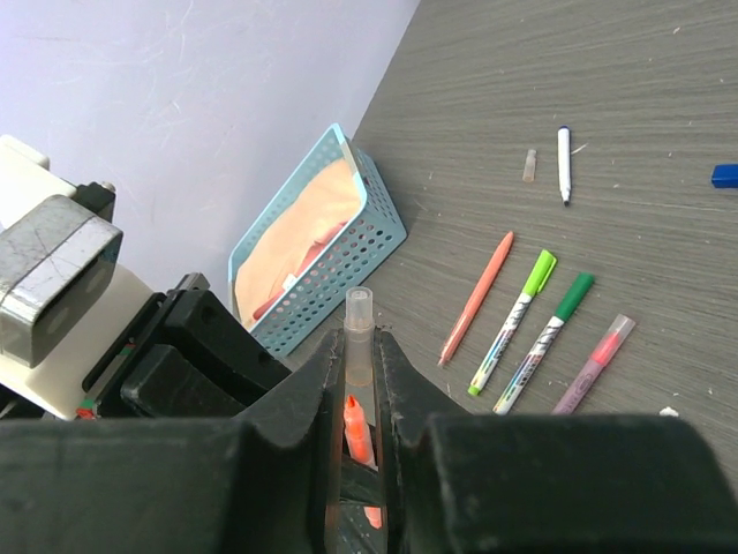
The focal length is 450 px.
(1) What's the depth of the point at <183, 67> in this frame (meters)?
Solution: 0.663
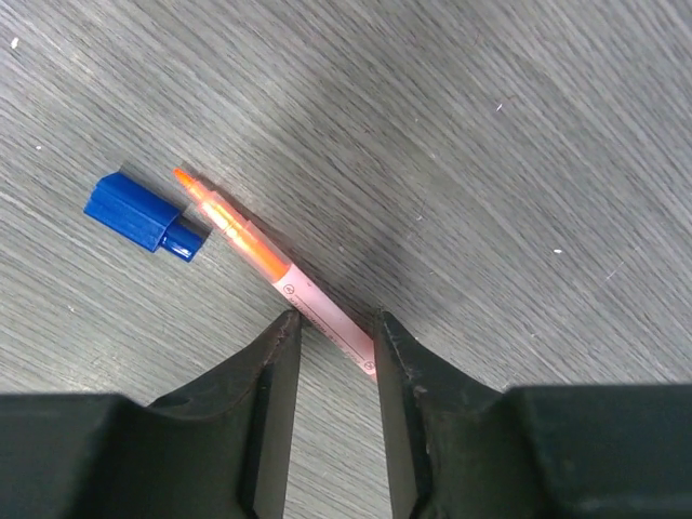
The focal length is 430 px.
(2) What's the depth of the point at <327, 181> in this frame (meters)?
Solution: 0.132
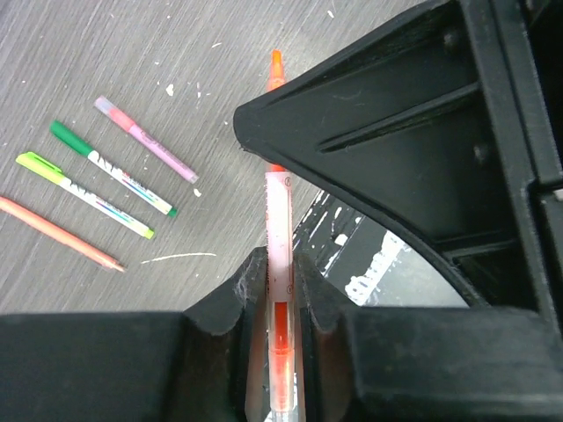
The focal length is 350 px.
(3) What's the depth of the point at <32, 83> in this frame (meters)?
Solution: 0.318
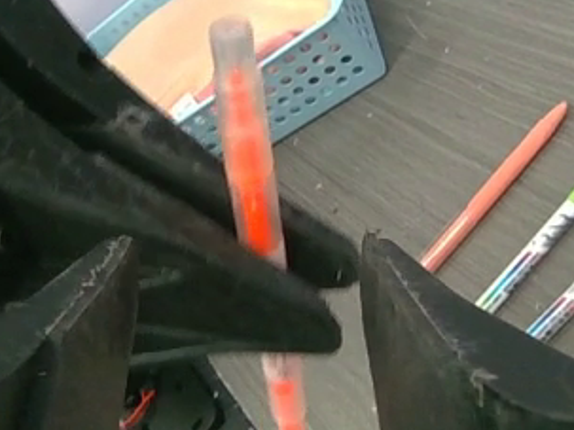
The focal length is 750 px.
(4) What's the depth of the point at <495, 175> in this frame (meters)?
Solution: 0.456
